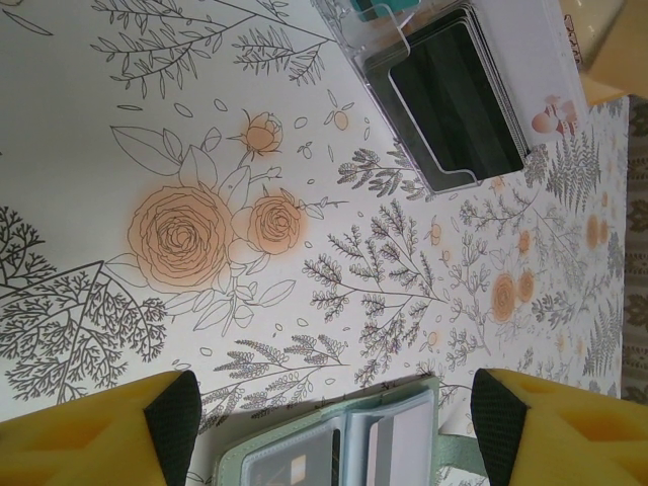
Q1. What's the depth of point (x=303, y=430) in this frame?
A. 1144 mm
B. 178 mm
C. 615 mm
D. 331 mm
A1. B. 178 mm

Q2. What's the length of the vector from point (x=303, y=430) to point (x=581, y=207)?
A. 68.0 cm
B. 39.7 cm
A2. B. 39.7 cm

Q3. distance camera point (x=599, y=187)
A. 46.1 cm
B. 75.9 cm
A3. A. 46.1 cm

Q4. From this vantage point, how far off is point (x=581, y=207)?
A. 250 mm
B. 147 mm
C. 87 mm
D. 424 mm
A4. D. 424 mm

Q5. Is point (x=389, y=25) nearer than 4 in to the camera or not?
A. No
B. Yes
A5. A. No

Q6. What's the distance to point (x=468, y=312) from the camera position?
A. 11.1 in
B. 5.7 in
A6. A. 11.1 in

